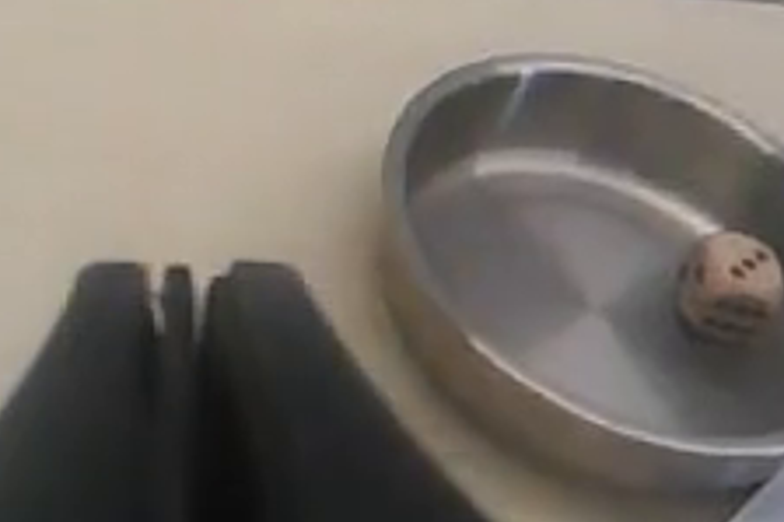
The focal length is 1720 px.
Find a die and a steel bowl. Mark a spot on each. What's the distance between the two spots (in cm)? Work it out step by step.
Die: pixel (729, 296), depth: about 60.3 cm
Steel bowl: pixel (551, 183), depth: about 66.3 cm
Difference across the image: about 6.0 cm
Depth difference = 66.3 - 60.3 = 6.0 cm
Distance = sqrt(difference across the image^2 + depth difference^2) = sqrt(6.0^2 + 6.0^2) = 8.5 cm
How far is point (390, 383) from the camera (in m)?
0.574
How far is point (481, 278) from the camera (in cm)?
61.5
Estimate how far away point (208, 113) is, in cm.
65.9
